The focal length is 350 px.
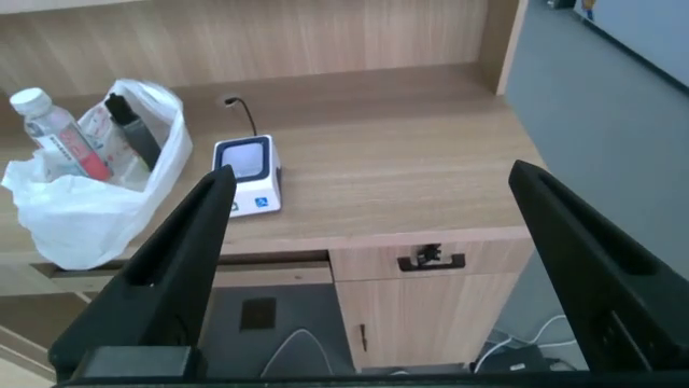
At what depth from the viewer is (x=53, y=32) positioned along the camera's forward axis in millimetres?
651

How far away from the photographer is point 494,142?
0.532m

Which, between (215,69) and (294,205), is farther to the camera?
(215,69)

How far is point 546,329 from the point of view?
1115 millimetres

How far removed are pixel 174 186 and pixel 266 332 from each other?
26.84 inches

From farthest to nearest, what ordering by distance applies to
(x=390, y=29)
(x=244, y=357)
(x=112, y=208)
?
1. (x=244, y=357)
2. (x=390, y=29)
3. (x=112, y=208)

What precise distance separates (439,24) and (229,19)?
365 millimetres

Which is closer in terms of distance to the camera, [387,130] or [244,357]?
[387,130]

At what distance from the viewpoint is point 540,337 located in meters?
1.099

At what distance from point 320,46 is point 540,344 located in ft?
3.544

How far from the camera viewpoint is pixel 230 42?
2.097 feet

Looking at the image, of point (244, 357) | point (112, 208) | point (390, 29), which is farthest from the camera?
point (244, 357)

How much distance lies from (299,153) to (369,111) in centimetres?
14.6

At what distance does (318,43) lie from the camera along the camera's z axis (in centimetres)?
63.8

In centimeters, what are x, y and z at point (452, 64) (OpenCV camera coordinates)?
(20.7, -24.6, 66.8)

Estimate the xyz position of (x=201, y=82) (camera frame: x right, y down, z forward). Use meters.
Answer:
(-0.283, -0.221, 0.699)

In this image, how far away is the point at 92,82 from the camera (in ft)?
2.351

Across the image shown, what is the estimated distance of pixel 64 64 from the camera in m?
0.692

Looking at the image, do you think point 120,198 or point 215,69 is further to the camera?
point 215,69

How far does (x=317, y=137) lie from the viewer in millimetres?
566

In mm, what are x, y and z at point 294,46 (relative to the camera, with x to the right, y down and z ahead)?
(-90, -268, 642)

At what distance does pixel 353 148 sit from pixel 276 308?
75.1 centimetres

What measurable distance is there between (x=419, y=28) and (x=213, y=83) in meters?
0.406
